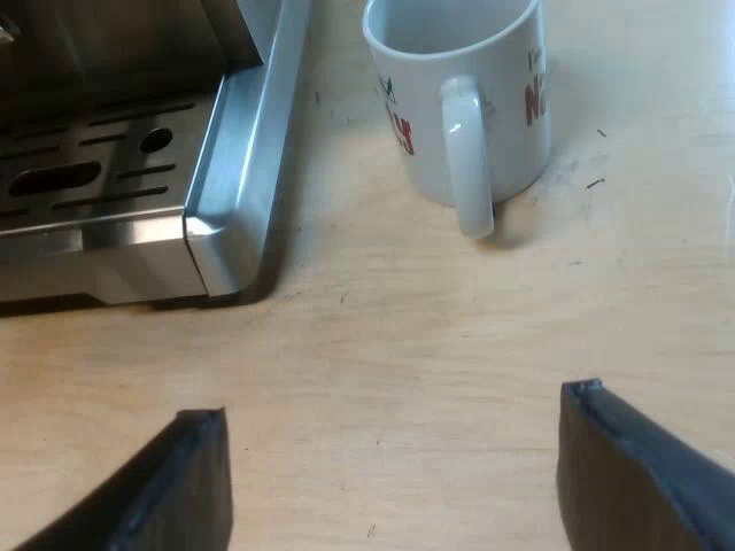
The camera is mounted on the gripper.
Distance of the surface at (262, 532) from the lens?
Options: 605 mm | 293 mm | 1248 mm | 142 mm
293 mm
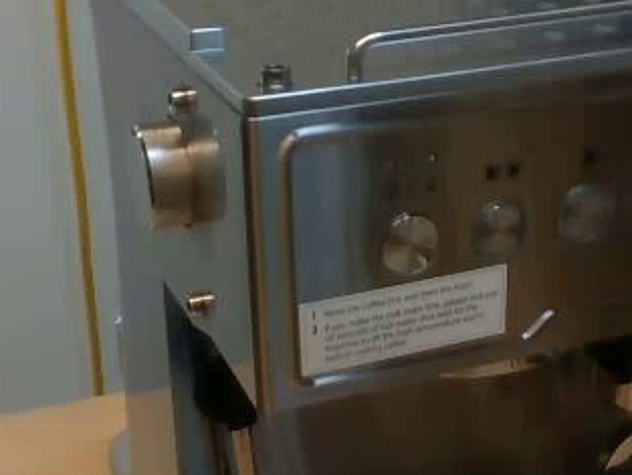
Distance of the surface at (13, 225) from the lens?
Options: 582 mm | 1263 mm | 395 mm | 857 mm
1263 mm
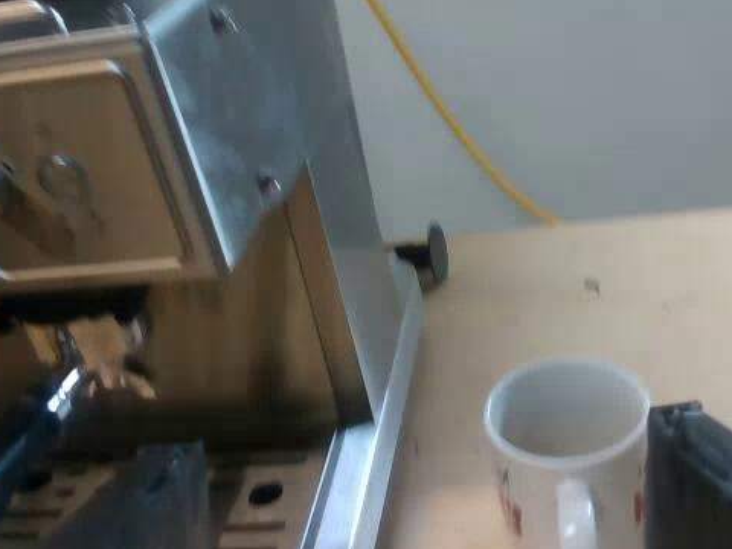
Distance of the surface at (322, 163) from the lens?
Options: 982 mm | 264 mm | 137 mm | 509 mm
509 mm
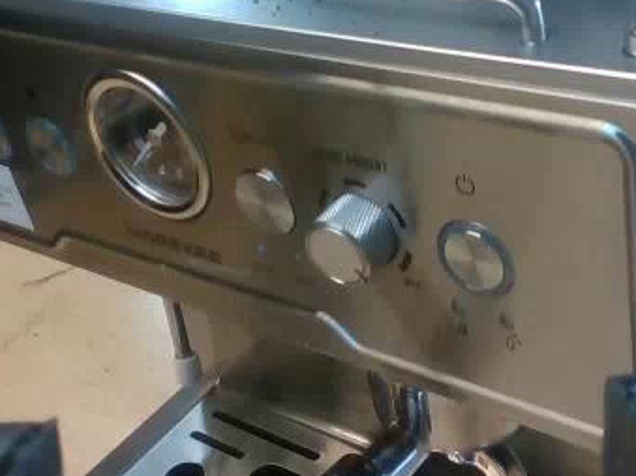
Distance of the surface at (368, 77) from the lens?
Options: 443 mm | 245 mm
245 mm
